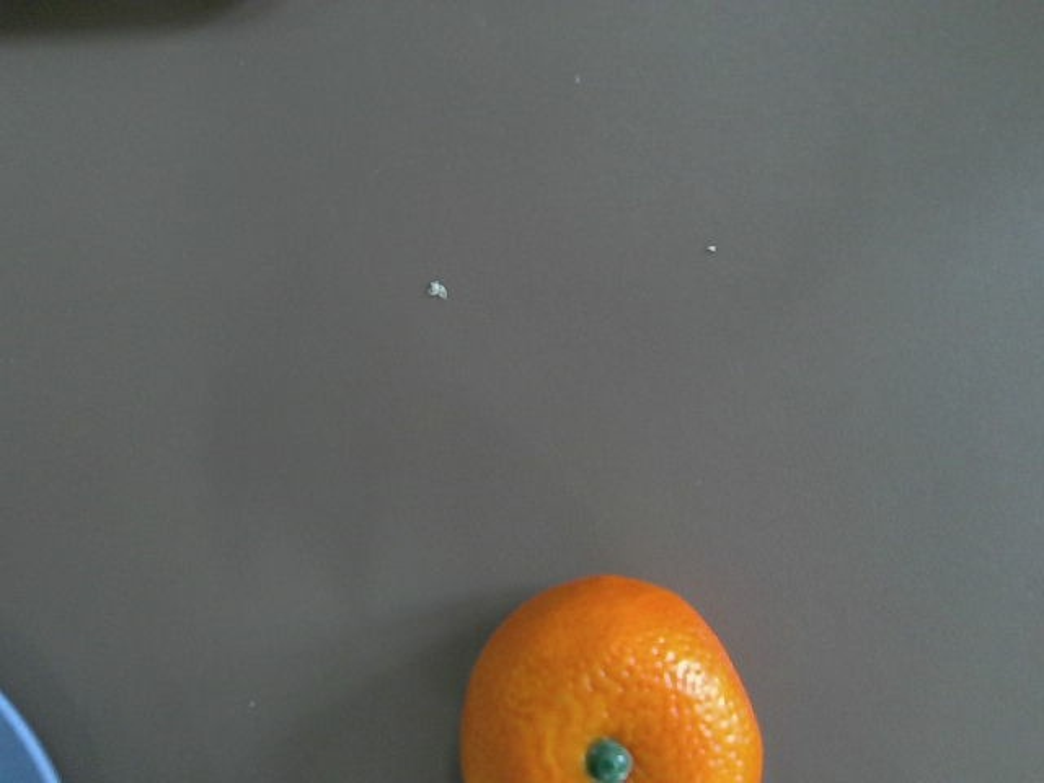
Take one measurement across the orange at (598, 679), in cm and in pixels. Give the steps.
Real size ~ 6.3 cm
Edge pixels: (470, 679), (739, 679)
Size in pixels = 739 - 470 = 269 px
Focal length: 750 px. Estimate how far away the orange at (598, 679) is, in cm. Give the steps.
Distance = focal length * real size / size in pixels = 750 * 6.3 / 269 = 17.6 cm
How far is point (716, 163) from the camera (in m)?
0.231
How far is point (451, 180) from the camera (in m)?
0.239
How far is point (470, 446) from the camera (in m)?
0.229
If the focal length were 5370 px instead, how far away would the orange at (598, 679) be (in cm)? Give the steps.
Distance = focal length * real size / size in pixels = 5370 * 6.3 / 269 = 125.8 cm
